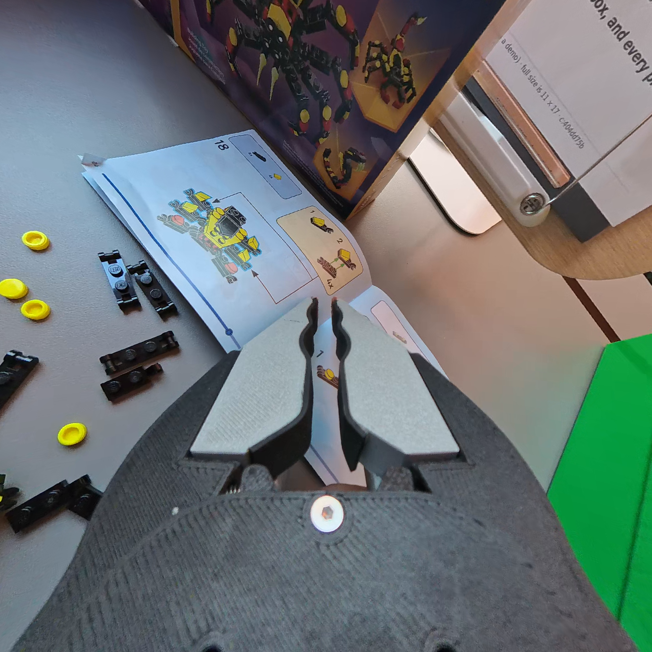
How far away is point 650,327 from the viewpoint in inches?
13.11

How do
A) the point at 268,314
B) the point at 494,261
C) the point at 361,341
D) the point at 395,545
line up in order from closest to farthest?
the point at 395,545
the point at 361,341
the point at 268,314
the point at 494,261

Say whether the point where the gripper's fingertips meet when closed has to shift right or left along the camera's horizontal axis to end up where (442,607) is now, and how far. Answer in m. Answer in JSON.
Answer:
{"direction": "right", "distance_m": 0.017}

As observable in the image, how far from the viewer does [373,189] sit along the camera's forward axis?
172 millimetres

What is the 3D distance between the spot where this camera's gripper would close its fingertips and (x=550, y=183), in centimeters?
14.8

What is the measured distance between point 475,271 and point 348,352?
192mm

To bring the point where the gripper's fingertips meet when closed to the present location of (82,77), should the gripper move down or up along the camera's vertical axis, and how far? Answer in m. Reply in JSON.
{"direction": "up", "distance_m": 0.120}

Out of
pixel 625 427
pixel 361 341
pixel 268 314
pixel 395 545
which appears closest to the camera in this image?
pixel 395 545

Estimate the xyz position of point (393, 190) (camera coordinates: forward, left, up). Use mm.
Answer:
(221, -55, 110)

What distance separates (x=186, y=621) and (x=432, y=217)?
0.258m

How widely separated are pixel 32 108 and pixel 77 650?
210mm

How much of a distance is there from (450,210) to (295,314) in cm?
19.5

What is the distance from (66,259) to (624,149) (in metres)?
0.282

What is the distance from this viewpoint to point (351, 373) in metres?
0.087

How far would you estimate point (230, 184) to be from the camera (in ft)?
0.508

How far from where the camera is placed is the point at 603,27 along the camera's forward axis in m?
0.132

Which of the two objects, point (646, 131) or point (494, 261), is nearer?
point (646, 131)

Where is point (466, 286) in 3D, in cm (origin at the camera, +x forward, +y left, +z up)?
(22.3, -11.4, 3.2)

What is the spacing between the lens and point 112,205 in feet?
0.437

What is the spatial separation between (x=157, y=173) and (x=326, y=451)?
0.169m

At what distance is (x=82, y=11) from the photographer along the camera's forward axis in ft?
0.518

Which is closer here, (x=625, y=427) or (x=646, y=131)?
(x=646, y=131)

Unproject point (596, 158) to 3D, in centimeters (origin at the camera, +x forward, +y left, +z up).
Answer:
(14.9, -14.8, 9.2)

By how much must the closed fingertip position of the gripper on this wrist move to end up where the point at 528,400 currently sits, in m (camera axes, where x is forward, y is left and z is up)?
(0.062, -0.159, -0.072)

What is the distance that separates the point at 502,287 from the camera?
241 millimetres

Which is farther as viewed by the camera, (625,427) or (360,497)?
(625,427)

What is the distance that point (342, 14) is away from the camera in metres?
0.114
